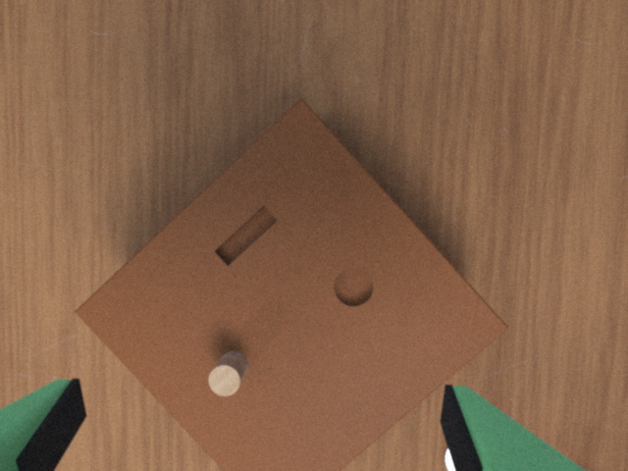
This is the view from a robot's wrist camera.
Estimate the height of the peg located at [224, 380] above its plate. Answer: 1.4cm
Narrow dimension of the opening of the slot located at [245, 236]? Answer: 0.7cm
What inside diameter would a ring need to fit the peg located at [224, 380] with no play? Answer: 1.0cm
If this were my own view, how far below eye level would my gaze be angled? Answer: 85 deg
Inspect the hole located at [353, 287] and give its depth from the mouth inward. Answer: 0.3cm
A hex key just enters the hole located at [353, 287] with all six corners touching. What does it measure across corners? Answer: 1.3cm
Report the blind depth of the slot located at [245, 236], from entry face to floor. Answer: 0.5cm
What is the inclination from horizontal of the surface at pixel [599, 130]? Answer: 0 deg
